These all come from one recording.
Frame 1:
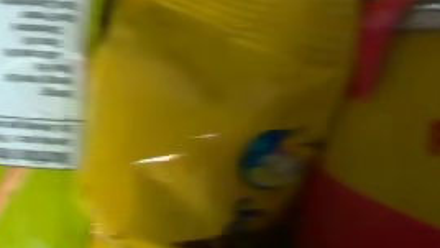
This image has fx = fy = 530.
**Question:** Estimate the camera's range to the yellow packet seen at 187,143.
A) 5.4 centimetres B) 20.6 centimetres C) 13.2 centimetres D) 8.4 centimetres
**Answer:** D

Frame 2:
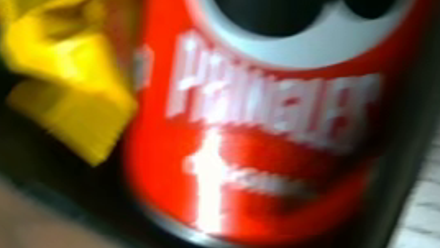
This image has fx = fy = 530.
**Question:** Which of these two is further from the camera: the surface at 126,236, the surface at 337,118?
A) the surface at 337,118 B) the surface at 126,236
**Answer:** B

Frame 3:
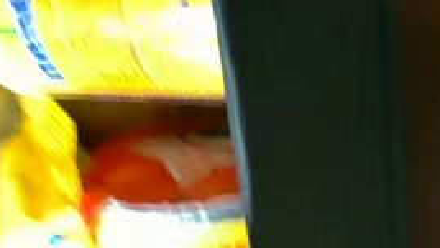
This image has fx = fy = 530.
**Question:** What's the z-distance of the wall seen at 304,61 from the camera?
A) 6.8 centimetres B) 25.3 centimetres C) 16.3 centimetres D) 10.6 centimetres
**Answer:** D

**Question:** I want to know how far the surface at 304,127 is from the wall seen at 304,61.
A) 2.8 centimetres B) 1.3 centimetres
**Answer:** B

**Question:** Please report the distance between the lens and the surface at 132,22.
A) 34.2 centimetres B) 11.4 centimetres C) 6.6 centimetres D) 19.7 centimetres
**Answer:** B

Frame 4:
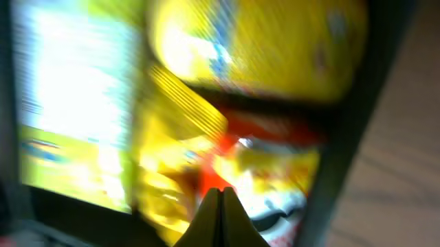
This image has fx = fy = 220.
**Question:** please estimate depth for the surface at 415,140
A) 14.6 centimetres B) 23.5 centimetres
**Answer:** A

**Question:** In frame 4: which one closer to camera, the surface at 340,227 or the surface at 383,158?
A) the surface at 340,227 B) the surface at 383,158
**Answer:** B

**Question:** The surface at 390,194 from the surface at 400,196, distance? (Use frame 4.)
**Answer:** 0.6 centimetres

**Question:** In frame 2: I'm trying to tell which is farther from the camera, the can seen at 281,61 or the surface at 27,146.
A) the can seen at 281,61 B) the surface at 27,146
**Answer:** B

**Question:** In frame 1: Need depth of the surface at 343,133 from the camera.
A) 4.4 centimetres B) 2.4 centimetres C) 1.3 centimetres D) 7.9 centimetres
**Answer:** D

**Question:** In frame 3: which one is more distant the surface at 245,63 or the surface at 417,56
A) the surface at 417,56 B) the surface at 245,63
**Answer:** A

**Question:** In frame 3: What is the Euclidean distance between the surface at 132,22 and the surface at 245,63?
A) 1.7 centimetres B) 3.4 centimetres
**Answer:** B

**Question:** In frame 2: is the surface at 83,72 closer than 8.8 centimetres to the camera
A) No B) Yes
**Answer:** A

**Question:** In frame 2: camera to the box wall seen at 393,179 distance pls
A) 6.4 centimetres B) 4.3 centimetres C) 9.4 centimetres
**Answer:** C

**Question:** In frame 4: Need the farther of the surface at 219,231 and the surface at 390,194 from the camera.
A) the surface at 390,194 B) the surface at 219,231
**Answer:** A

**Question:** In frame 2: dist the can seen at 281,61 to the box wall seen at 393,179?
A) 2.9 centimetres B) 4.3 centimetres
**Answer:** A

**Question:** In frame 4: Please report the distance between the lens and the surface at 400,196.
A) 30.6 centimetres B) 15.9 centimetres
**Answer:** B

